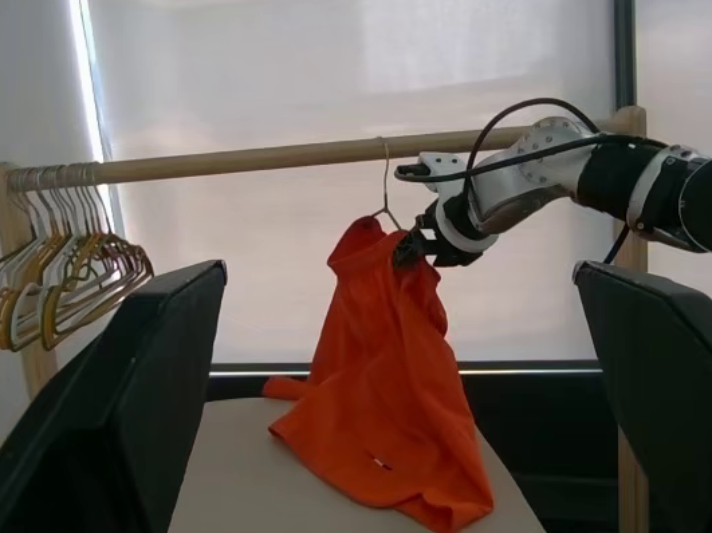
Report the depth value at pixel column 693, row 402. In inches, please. 2.8
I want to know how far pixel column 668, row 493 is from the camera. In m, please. 0.077
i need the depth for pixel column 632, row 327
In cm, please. 8.8
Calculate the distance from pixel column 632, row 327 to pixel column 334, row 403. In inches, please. 21.0
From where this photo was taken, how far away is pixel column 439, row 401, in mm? 517
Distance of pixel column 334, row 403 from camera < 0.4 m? No.
